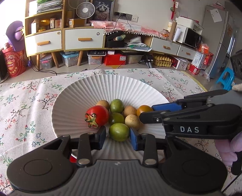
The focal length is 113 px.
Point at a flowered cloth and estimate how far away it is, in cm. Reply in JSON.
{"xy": [27, 105], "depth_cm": 19.7}
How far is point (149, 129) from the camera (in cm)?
17.9
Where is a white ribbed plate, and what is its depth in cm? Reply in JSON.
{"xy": [105, 85], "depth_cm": 24.3}
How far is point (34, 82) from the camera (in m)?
0.262
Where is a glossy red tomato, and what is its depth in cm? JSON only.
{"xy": [99, 115], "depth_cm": 16.2}
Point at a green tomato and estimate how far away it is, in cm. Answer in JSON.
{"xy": [119, 131], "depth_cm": 15.4}
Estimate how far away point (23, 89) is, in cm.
23.2
